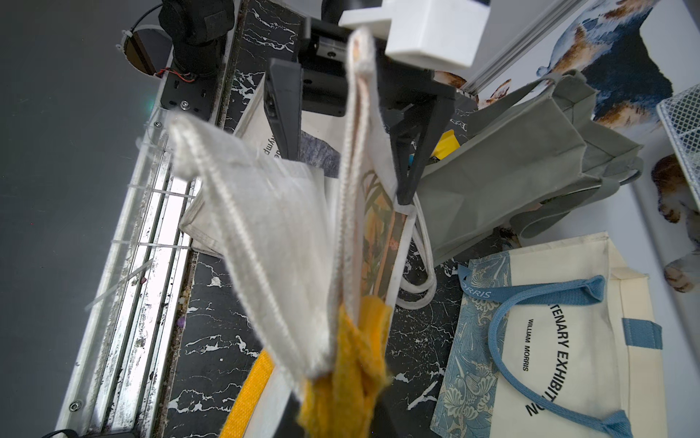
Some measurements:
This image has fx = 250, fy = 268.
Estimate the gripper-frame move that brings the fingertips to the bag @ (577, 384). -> right by 294 mm, down by 215 mm, forward by 128 mm
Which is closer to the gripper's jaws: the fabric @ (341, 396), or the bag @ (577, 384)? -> the fabric
